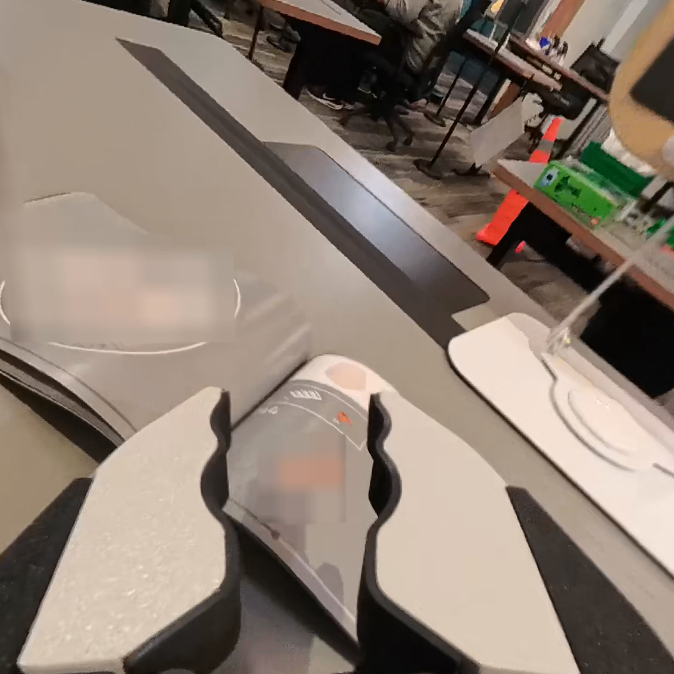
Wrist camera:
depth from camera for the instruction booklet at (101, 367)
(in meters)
It's about 0.187 meters away.
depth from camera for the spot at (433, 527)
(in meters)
It's about 0.081 meters away.
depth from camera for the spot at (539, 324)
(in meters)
It's about 0.461 meters away.
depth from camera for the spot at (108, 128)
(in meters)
It's about 0.388 meters away.
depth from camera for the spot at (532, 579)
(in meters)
It's about 0.072 meters away.
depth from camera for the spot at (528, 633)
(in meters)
It's about 0.063 meters away.
